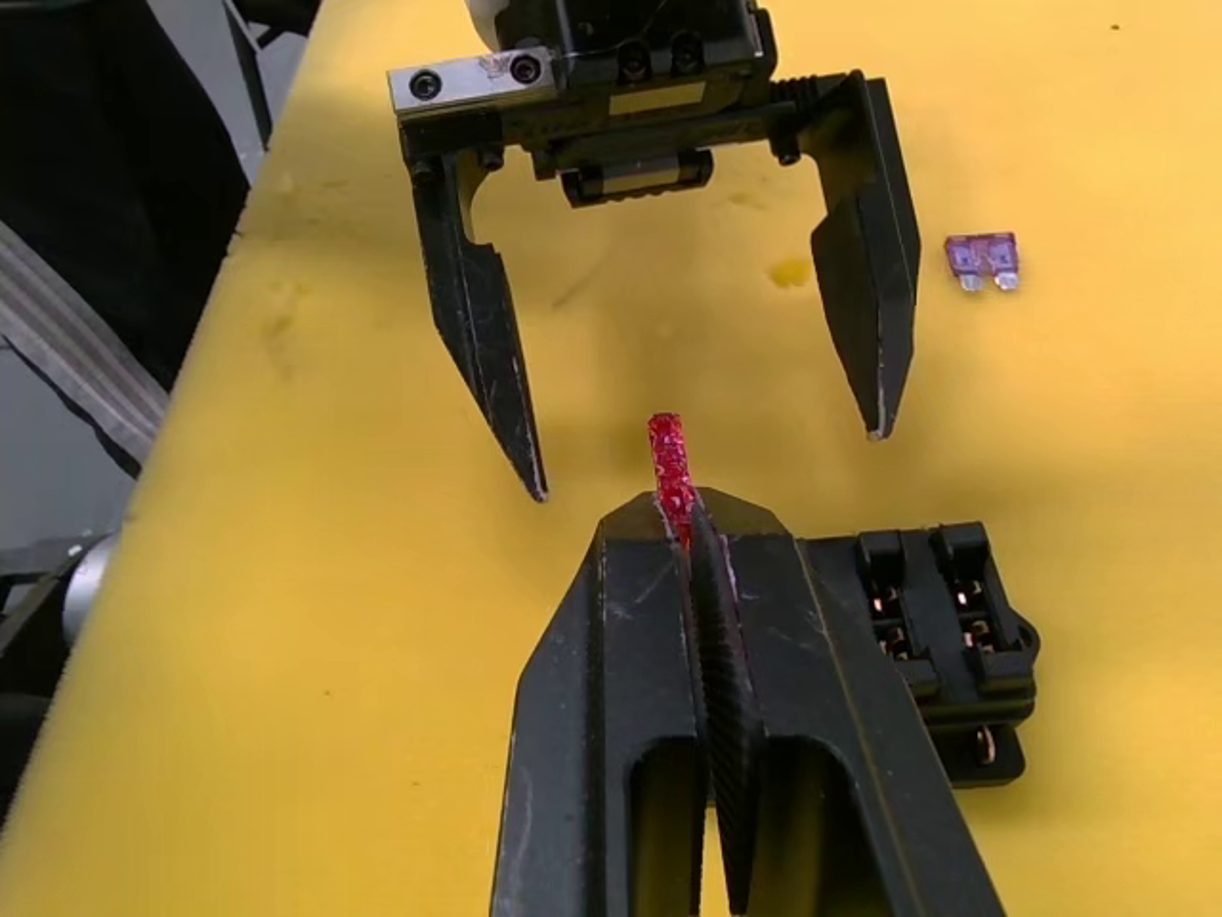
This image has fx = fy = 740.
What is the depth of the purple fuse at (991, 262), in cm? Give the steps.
Real span ≈ 1.9 cm
Endpoints: (950, 265), (1017, 261)
Span in pixels = √((1017 − 950)² + (265 − 261)²) = 67 px
Depth = focal length × real span / span in pixels = 740 × 1.9 / 67 = 21.0 cm
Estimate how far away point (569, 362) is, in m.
0.21
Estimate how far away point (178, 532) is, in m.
0.20
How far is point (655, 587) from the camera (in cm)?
7.1
